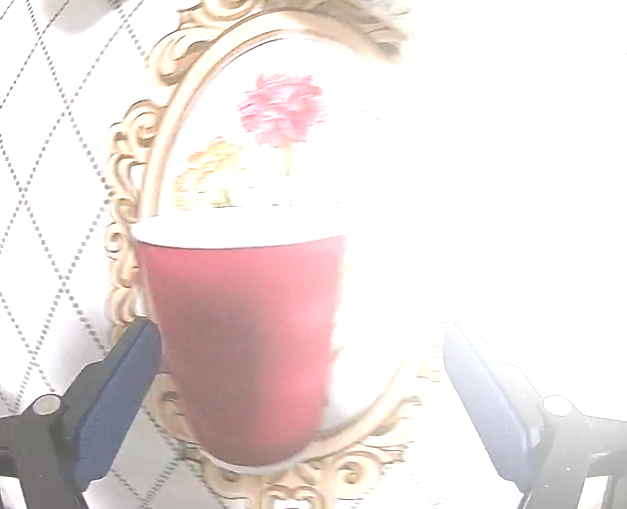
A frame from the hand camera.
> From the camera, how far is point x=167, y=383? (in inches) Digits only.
8.4
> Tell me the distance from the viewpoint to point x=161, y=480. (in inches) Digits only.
8.6
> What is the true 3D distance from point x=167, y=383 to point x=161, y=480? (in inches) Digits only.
3.1
